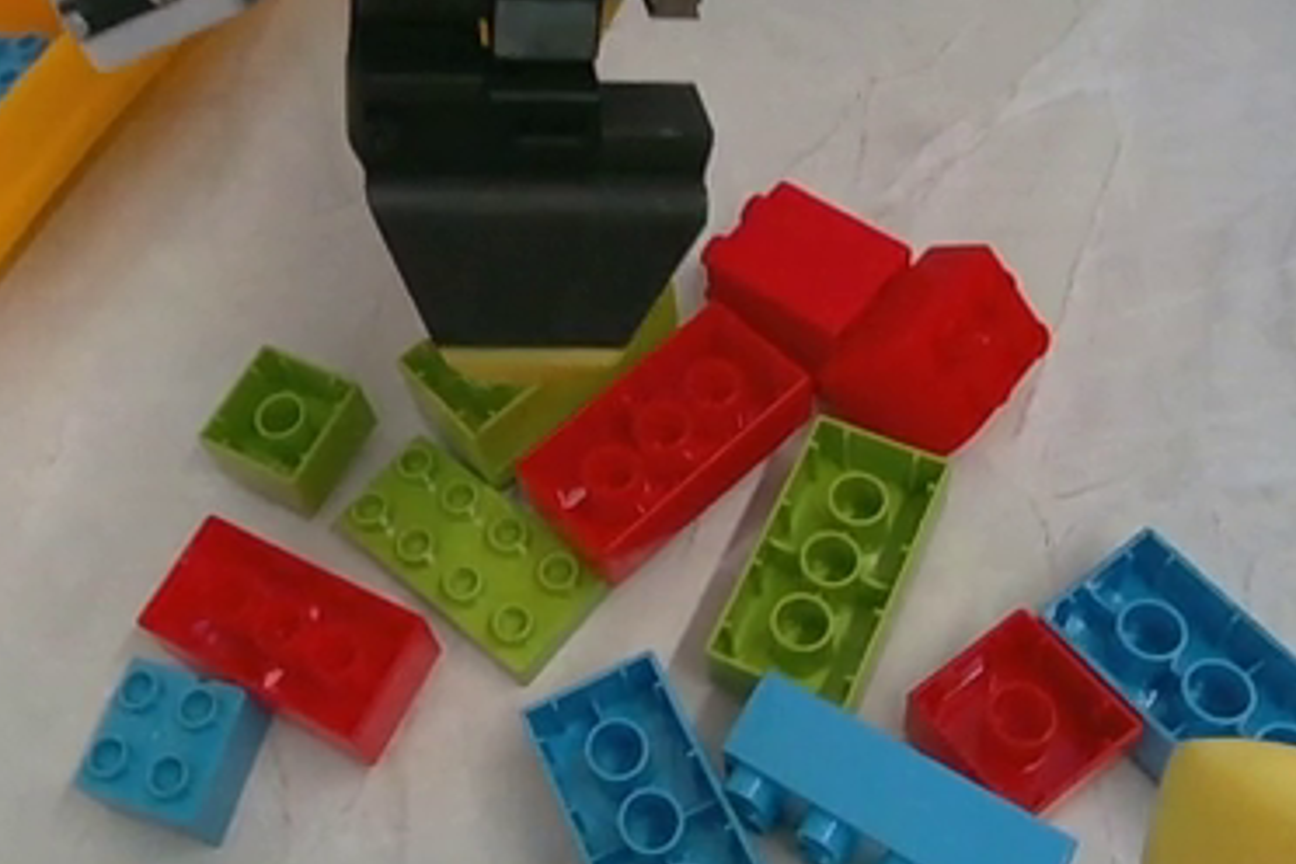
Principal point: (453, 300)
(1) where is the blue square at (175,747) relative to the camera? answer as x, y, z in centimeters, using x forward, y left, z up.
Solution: (30.7, 6.3, -10.0)
